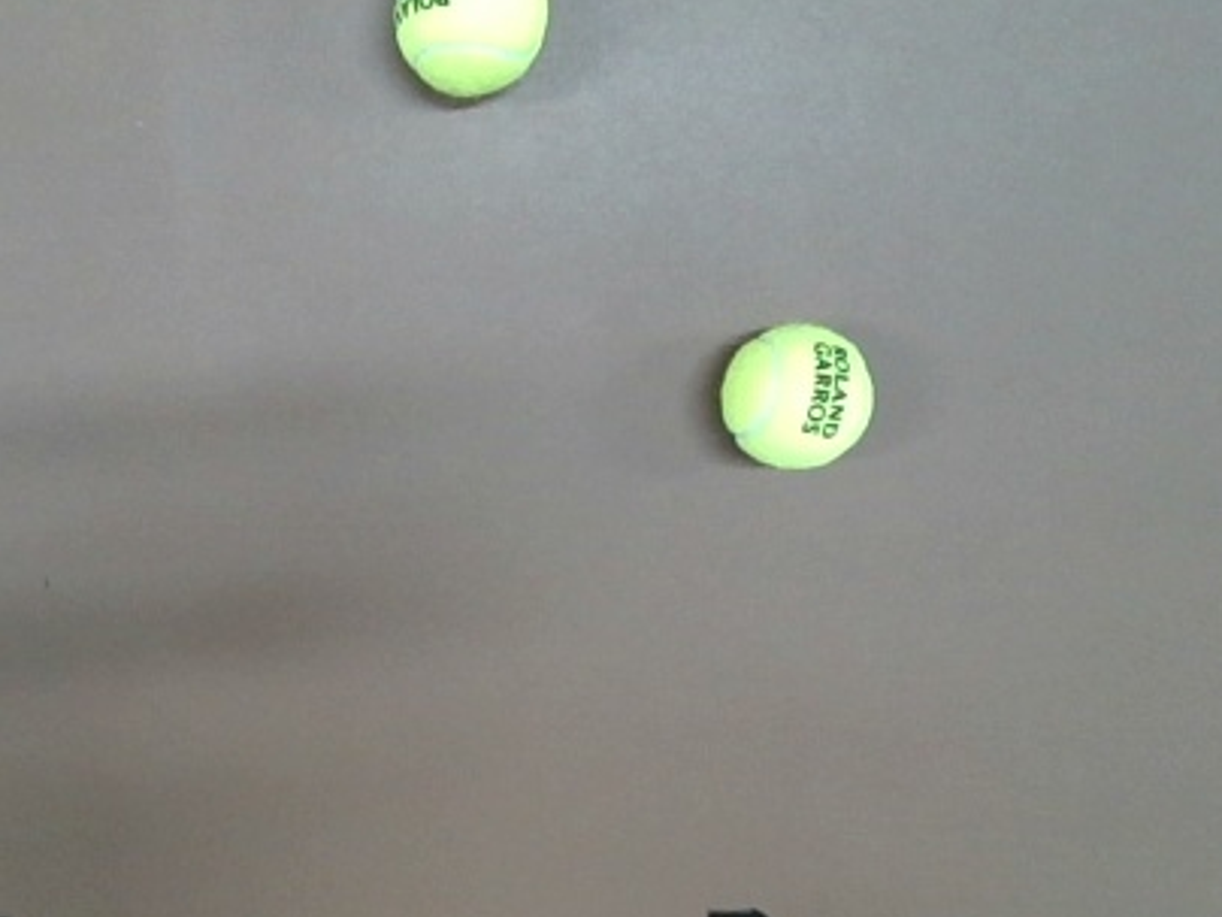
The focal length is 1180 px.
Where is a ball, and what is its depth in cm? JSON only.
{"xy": [470, 10], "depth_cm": 49.0}
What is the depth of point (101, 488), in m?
0.601
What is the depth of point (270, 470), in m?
0.599
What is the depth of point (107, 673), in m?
0.626
